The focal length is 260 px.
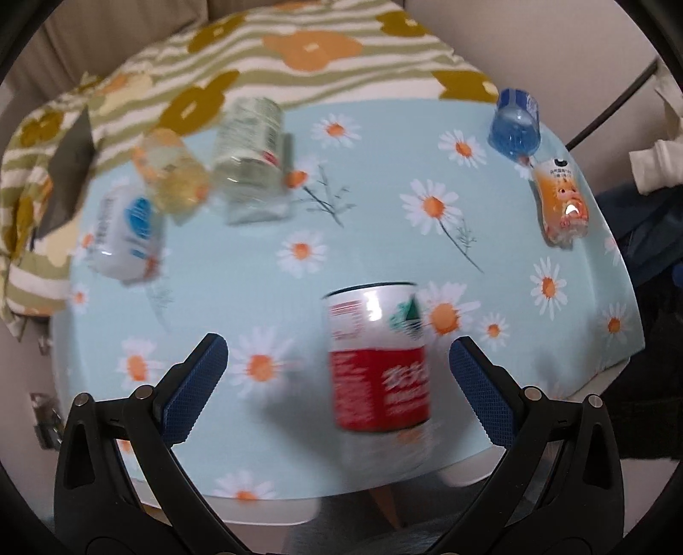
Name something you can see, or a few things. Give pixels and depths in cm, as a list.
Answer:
- white bottle (124, 238): 16.7 cm
- daisy-print light-blue tablecloth (375, 205): 23.2 cm
- blue bottle (517, 124): 21.8 cm

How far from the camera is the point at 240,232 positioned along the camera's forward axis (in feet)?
0.729

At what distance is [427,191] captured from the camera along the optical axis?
23.9 cm

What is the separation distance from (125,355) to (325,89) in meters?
0.612

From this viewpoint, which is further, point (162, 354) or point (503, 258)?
point (503, 258)

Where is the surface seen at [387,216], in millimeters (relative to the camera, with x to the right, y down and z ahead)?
(43, -41, 229)

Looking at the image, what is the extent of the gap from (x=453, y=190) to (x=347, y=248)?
0.126 metres

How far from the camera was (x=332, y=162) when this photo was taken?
0.246 m

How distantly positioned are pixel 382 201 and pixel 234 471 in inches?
10.95

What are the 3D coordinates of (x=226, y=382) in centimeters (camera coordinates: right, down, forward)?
(-9.3, 9.9, 18.3)

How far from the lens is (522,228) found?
23.1 cm

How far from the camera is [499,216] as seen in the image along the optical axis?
234 mm

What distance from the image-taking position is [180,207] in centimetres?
21.7

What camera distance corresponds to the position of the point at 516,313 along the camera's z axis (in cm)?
20.4

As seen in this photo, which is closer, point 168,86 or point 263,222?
point 263,222

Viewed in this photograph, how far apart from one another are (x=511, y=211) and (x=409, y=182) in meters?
0.120

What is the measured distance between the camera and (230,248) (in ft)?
0.714

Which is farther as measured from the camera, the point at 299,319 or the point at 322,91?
the point at 322,91
